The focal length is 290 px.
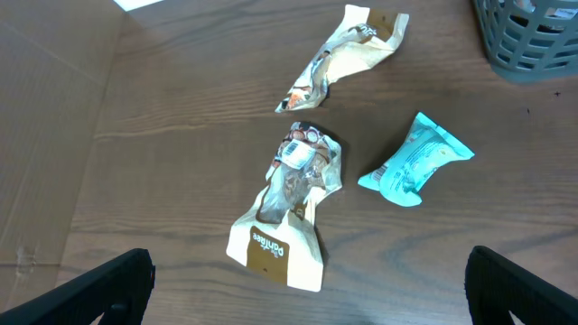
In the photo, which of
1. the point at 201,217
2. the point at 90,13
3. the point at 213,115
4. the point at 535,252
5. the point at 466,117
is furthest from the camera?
the point at 90,13

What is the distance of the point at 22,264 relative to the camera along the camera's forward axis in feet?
1.663

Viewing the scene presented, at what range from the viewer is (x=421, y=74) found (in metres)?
0.425

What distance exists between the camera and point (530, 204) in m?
0.335

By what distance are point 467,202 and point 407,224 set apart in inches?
2.96

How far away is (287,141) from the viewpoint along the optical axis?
0.436 m

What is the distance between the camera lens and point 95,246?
0.536m

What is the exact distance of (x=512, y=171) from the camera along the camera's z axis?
0.350 m

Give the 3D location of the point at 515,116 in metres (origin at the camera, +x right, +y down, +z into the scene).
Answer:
(0.283, -0.059, 0.367)

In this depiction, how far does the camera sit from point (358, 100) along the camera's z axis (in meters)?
0.445

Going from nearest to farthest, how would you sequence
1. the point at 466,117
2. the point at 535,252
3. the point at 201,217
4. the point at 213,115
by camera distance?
1. the point at 535,252
2. the point at 466,117
3. the point at 201,217
4. the point at 213,115

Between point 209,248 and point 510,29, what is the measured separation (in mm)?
475

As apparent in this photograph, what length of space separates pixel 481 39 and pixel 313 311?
43.9 cm

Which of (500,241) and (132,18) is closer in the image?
(500,241)

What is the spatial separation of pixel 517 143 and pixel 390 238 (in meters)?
0.194

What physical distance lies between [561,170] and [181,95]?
59.7 centimetres

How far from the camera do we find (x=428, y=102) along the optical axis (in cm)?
40.9

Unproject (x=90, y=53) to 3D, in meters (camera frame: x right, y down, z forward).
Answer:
(-0.444, -0.241, 0.641)

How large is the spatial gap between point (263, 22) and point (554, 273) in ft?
1.877

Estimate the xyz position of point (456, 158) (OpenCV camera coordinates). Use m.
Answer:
(0.200, -0.006, 0.354)

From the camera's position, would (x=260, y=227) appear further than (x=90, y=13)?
No

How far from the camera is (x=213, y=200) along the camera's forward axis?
478mm
